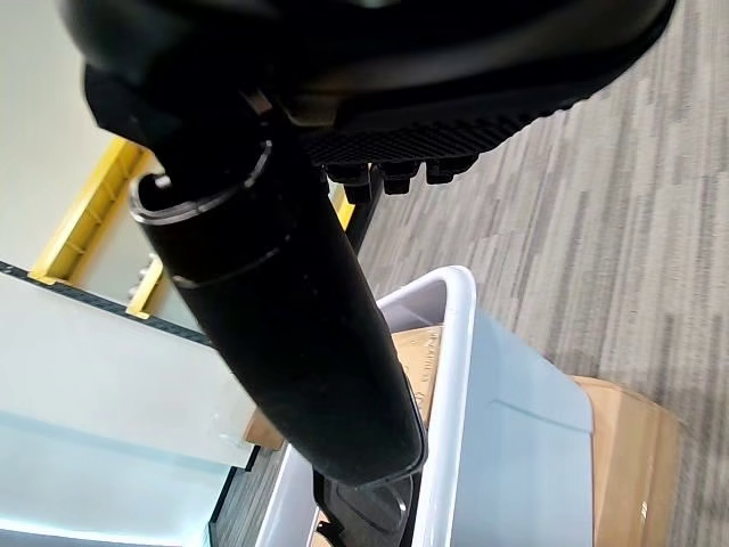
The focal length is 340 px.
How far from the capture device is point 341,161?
74 mm

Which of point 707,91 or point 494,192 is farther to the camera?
point 494,192

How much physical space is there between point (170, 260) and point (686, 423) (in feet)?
2.425

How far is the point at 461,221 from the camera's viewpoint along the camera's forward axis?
130.5 cm

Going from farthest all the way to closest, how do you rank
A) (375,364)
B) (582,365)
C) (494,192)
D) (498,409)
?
(494,192), (582,365), (498,409), (375,364)

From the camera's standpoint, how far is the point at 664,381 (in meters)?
0.575

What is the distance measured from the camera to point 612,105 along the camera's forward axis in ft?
3.050

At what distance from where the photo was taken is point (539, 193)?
3.350 feet

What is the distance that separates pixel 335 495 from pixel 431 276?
343mm

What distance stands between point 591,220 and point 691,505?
595 mm

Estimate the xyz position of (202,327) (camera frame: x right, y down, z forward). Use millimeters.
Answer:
(-28, 8, 61)

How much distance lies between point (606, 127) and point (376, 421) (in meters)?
1.151

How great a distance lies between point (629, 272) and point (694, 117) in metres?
0.371

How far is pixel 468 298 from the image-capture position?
15.48 inches

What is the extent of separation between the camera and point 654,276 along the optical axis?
0.661 meters

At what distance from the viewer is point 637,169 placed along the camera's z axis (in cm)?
78.8

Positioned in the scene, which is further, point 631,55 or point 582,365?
point 582,365

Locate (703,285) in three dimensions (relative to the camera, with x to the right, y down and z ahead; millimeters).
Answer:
(586, 5, 586)

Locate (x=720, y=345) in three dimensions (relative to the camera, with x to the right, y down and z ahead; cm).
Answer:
(56.0, 9.9, 53.0)

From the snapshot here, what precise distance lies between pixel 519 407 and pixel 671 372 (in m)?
0.390

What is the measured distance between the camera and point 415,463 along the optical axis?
8.3cm

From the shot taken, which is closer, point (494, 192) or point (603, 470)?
point (603, 470)

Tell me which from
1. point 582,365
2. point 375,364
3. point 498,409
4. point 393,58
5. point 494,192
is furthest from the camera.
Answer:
point 494,192
